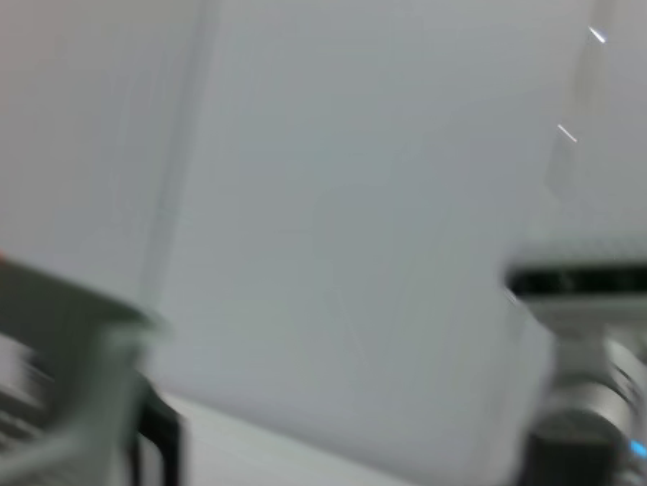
Question: what is distance of the surface at (630, 69) to the camera
Answer in mm. Digits only.
Answer: 888

Question: I want to know how far the surface at (211, 330) is from the camera. Answer in mm. Digits only.
Answer: 973

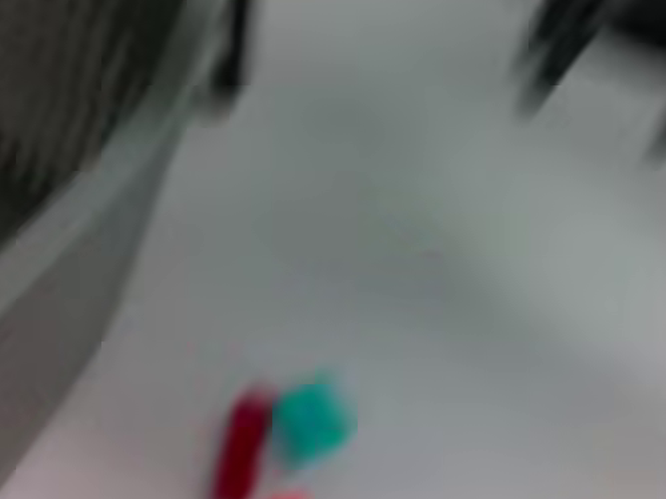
Question: what is distance of the surface at (362, 170) to the camera
Answer in mm. Digits only.
Answer: 470

Question: I want to know how far the surface at (190, 187) is from the camera. Answer in mm. Digits only.
Answer: 420

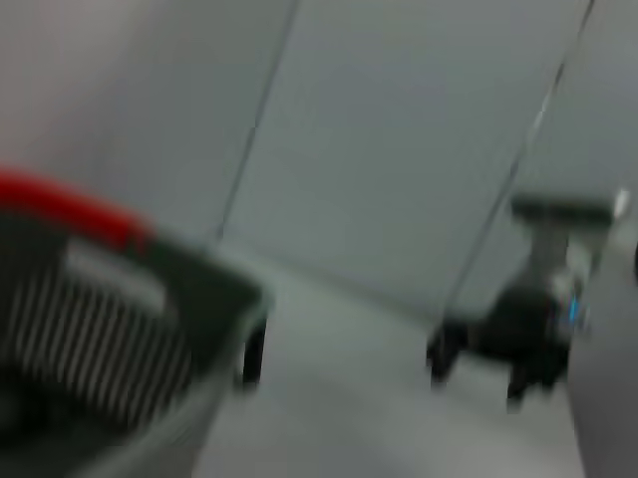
Question: what is distance of the surface at (616, 340) to the camera
Answer in mm. Digits only.
Answer: 894

Question: I want to know how far the surface at (460, 248) is from the camera. Answer in mm. Digits only.
Answer: 927

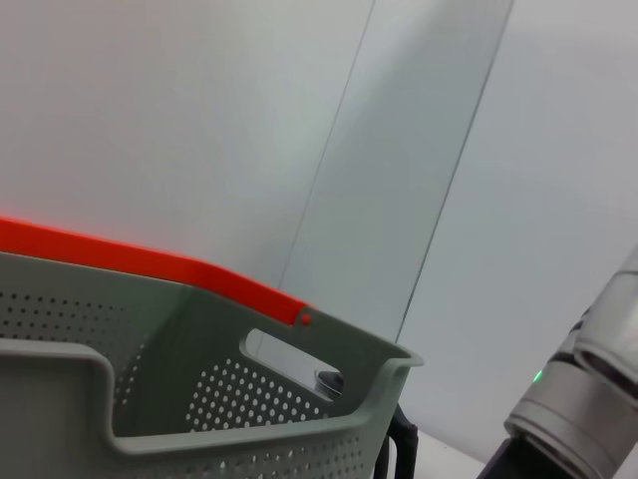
Question: what is distance of the surface at (284, 417) to the camera
Answer in mm. Digits only.
Answer: 497

Question: I want to know how far the surface at (344, 69) is from the camera. Answer in mm. Digits only.
Answer: 697

